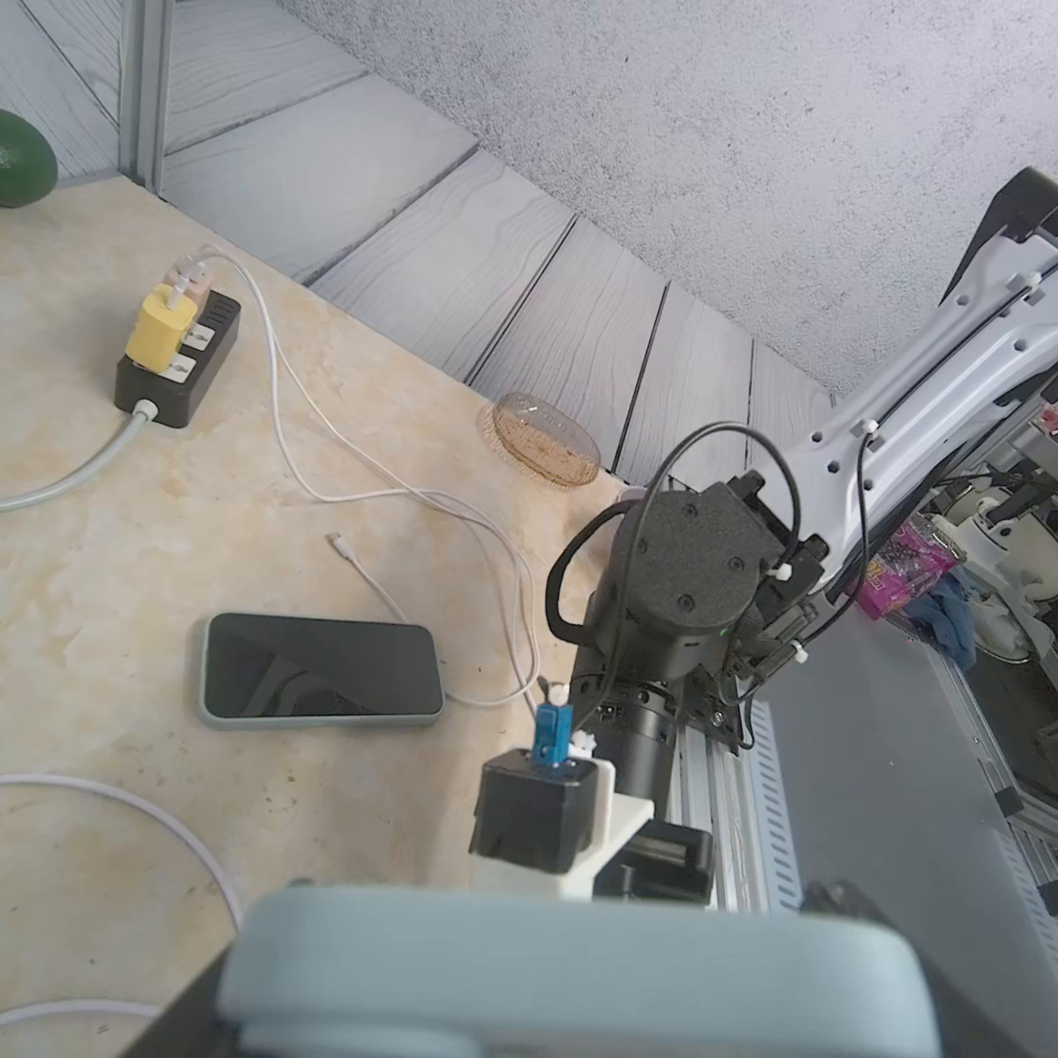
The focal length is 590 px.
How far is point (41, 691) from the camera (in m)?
0.30
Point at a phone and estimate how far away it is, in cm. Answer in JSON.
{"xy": [287, 670], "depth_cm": 36.3}
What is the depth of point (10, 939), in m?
0.24
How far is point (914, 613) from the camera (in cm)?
92.4
